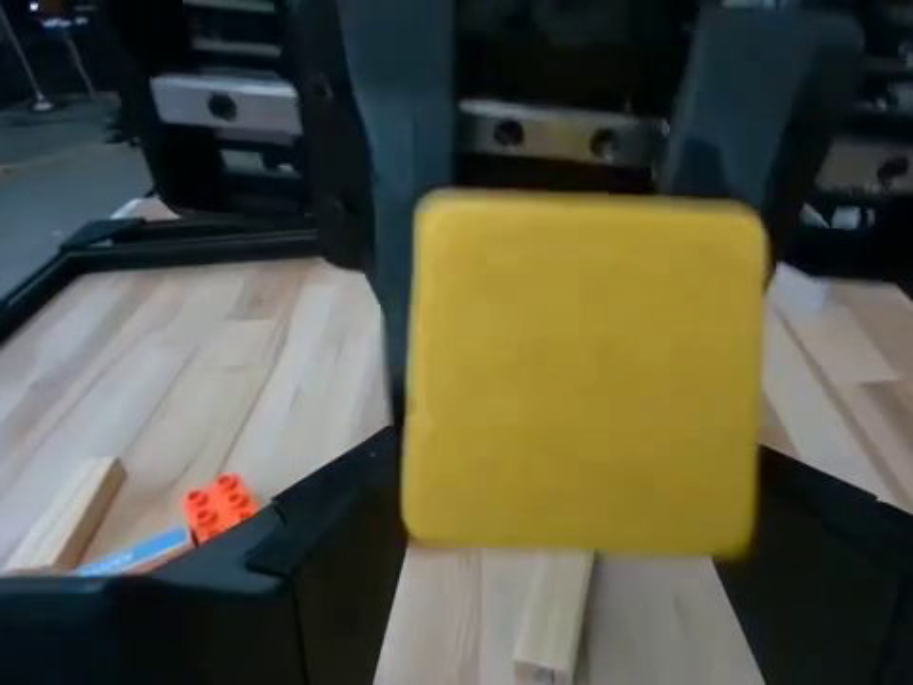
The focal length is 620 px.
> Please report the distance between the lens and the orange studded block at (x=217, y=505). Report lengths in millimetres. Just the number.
319
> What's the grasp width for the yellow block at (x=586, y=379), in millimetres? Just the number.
39
